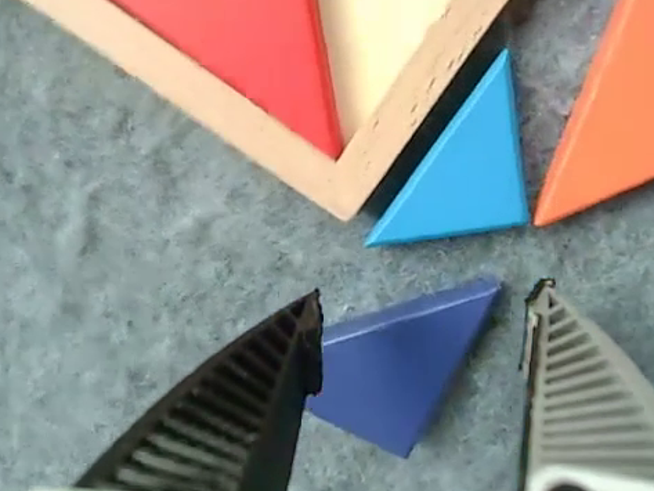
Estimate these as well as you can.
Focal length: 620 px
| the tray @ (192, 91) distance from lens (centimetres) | 12.8 |
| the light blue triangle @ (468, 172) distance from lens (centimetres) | 12.3 |
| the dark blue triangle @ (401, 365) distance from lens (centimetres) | 13.7 |
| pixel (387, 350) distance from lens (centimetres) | 13.6 |
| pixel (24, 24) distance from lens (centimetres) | 14.0 |
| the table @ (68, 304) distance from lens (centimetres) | 16.0 |
